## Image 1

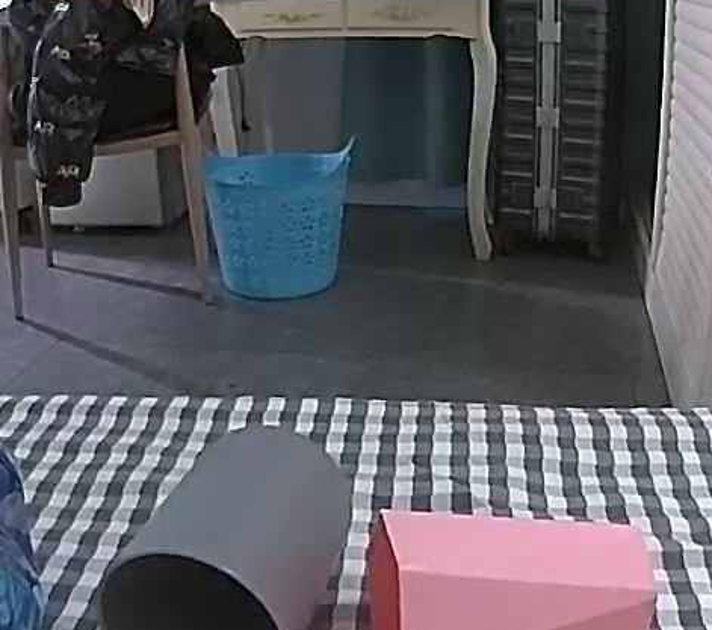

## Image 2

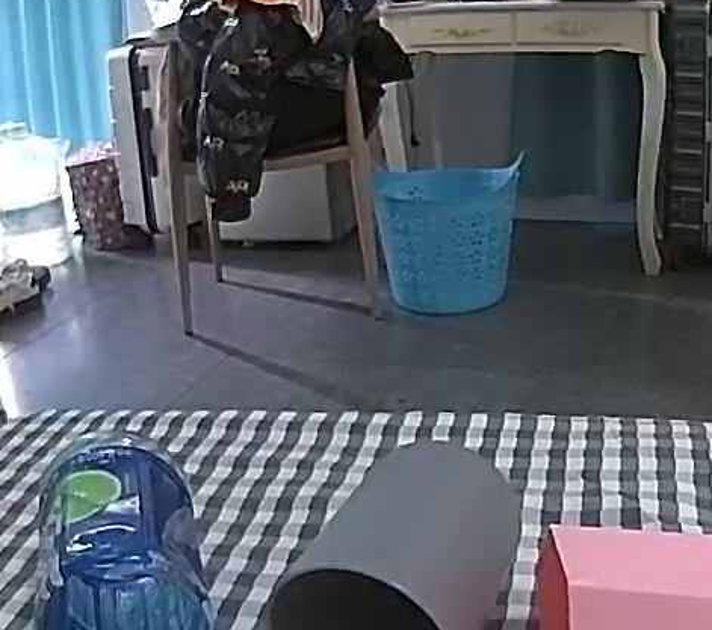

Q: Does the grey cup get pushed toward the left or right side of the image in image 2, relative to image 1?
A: right
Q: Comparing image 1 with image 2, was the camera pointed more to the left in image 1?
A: no
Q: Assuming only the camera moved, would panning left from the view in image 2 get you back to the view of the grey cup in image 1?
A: no
